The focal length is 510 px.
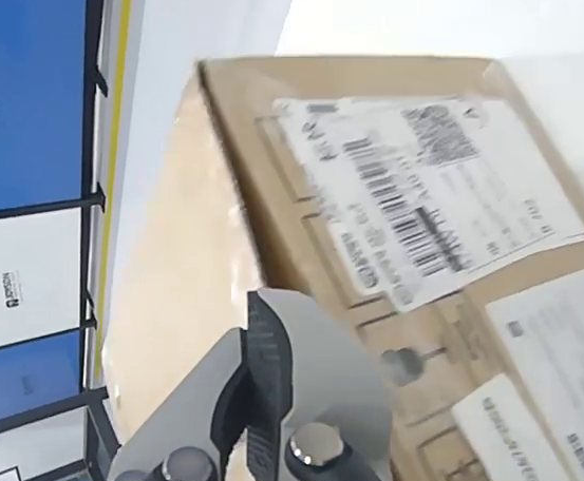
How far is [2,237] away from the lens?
2.62 m

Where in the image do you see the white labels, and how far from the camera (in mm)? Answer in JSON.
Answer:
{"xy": [438, 189], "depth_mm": 198}

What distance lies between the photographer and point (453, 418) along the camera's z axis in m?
0.15

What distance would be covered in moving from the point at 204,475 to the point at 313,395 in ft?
0.08

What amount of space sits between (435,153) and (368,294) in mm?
78

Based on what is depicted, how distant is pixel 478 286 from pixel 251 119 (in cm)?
9.8

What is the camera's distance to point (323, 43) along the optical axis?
367mm

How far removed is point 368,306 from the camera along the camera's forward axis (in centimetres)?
15.8

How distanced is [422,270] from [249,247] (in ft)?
0.20

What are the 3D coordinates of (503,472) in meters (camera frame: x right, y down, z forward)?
(0.063, 0.071, 0.148)

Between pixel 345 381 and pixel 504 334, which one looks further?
pixel 504 334

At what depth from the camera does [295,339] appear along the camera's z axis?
0.10 m

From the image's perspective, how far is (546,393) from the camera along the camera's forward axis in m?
0.17

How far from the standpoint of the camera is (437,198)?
0.641ft

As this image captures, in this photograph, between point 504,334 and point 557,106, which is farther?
point 557,106

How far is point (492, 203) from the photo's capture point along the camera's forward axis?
0.680ft

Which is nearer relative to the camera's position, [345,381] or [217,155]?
[345,381]

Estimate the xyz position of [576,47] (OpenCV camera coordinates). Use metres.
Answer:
(0.122, -0.081, 0.231)
